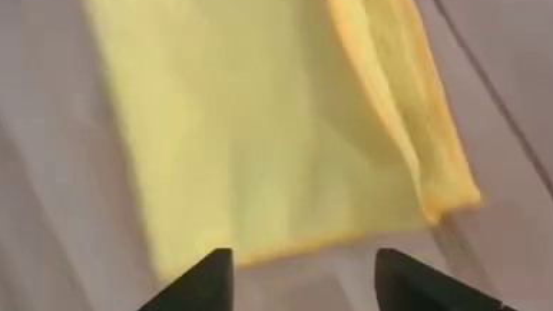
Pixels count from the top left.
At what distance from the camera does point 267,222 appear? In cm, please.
~20.6 centimeters.
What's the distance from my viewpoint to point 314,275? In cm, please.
~19.8 centimeters.
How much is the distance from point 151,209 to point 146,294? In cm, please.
~4.4 centimeters.
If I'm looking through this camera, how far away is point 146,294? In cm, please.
~23.2 centimeters.
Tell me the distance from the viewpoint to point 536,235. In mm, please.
~164 millimeters.
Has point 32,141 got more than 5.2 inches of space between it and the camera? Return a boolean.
True
